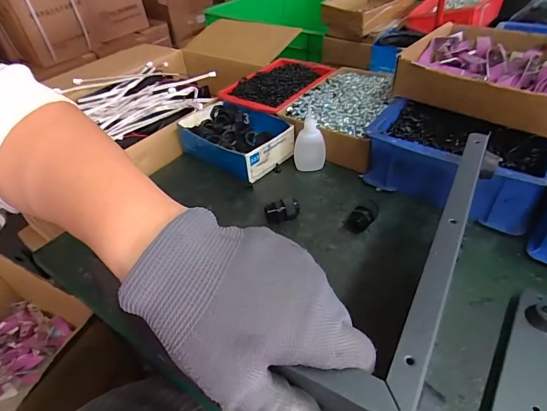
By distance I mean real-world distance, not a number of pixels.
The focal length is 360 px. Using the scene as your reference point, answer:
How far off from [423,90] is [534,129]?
138 mm

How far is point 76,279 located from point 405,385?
37.3cm

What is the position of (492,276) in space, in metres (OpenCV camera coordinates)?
(0.231, 0.075, 0.380)

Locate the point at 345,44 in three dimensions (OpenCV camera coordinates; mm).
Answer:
(163, -363, 814)

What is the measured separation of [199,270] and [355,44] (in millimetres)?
776

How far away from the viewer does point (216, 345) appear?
0.157 metres

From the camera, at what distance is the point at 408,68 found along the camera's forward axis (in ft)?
1.528

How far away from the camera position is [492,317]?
34.3 centimetres

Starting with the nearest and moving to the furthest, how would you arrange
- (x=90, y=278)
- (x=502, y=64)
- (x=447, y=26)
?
(x=90, y=278) < (x=502, y=64) < (x=447, y=26)

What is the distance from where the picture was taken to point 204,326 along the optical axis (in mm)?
156

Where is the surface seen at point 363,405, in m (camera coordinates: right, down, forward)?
(0.040, 0.088, 0.159)

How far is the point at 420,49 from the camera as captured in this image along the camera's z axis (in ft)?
1.731

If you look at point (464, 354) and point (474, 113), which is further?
point (474, 113)

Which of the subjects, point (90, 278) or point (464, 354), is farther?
point (90, 278)

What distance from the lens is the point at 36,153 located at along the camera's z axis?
21.8cm

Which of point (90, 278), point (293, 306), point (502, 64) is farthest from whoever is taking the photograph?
point (502, 64)

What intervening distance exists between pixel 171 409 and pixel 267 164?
337 millimetres

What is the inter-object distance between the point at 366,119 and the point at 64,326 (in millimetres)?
768

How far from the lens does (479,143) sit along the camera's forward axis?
29.9 centimetres

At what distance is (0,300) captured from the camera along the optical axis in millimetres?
844

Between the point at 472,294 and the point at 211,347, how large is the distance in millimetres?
309

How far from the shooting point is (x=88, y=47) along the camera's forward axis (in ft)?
6.285

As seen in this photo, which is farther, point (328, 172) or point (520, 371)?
point (328, 172)
